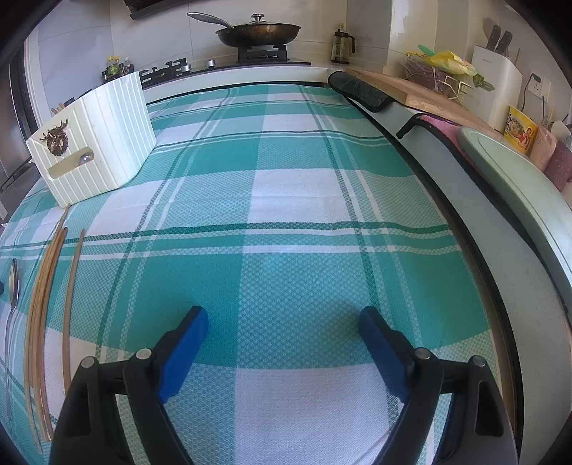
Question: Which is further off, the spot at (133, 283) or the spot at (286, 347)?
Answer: The spot at (133, 283).

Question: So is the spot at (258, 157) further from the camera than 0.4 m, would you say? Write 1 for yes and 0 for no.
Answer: 0

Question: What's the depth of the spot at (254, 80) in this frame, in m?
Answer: About 0.482 m.

